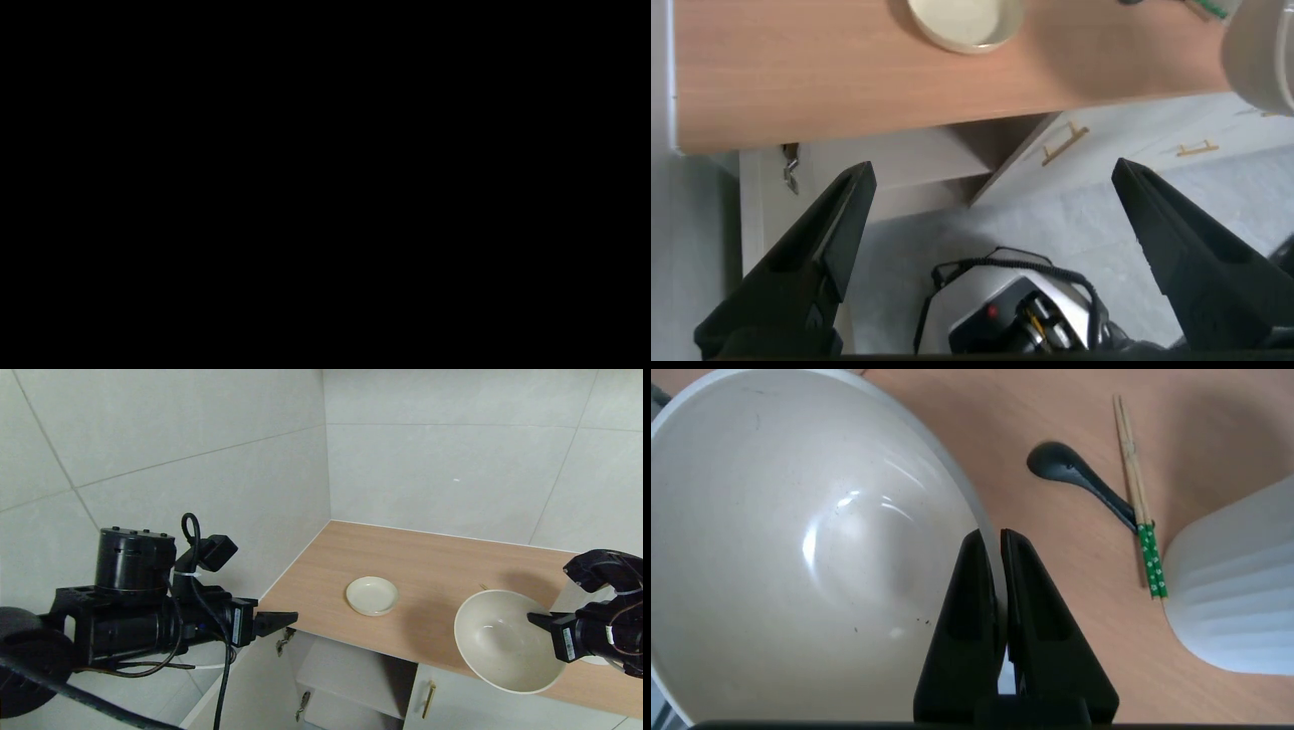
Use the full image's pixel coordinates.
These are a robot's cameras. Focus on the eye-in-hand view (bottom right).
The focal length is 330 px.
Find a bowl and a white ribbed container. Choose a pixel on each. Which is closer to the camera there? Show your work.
Bowl: pixel (802, 559), depth: about 16.6 cm
White ribbed container: pixel (1243, 590), depth: about 22.2 cm
Comparison: 16.6 < 22.2
Answer: bowl
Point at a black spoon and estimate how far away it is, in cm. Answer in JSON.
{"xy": [1078, 474], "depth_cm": 30.8}
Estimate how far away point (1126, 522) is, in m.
0.315
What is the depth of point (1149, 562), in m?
0.294
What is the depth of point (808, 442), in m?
0.139
